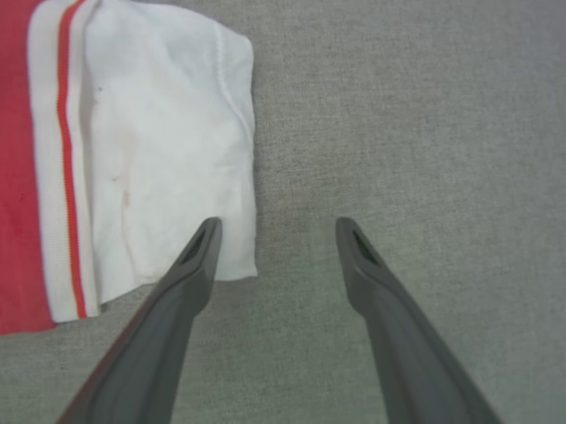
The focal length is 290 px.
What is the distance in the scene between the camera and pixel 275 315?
12.7 centimetres

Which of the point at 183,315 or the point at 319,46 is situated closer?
the point at 183,315

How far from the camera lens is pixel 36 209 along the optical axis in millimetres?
112

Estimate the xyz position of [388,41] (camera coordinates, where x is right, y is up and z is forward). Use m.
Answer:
(0.054, 0.087, 0.145)

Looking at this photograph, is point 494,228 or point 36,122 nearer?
point 36,122

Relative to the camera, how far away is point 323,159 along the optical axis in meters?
0.133

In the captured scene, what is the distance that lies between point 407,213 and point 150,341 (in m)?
0.117

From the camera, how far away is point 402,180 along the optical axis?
136mm

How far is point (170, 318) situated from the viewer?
0.068m

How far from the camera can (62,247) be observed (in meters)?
0.112

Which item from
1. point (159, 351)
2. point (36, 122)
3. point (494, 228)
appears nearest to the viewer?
point (159, 351)

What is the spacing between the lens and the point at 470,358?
13.4 centimetres

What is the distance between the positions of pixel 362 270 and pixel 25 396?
0.148 m

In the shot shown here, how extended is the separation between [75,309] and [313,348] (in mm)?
102

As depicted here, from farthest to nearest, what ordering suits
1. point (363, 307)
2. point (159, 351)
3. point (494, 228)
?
1. point (494, 228)
2. point (363, 307)
3. point (159, 351)

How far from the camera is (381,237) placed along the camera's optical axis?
133 mm

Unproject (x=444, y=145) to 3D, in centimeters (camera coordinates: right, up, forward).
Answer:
(7.8, 3.2, 14.0)

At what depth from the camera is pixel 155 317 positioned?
0.220ft

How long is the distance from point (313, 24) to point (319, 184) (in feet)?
0.268

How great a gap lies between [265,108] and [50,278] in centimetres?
11.6

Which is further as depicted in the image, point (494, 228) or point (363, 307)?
point (494, 228)

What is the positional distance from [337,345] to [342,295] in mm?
22

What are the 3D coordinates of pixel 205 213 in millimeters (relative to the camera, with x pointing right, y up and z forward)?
(-32, 0, 116)
